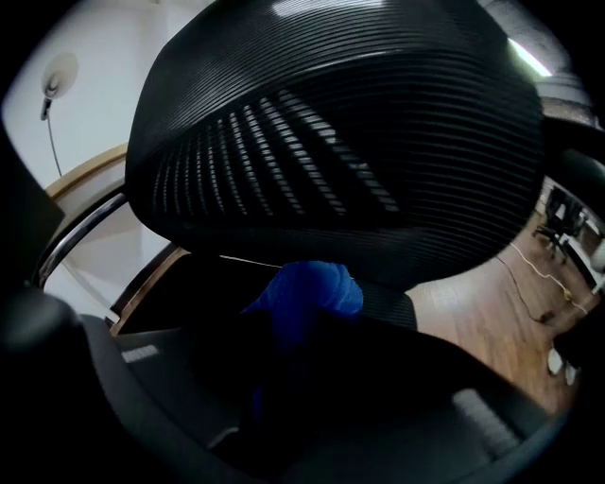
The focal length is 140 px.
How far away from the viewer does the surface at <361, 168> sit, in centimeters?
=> 7 centimeters
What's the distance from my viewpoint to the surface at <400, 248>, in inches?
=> 4 inches
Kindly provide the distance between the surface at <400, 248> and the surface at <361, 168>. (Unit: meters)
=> 0.07 meters
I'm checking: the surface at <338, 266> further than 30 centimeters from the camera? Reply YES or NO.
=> NO
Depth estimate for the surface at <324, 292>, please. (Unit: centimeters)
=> 11 centimeters
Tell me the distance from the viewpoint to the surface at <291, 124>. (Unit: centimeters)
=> 8 centimeters
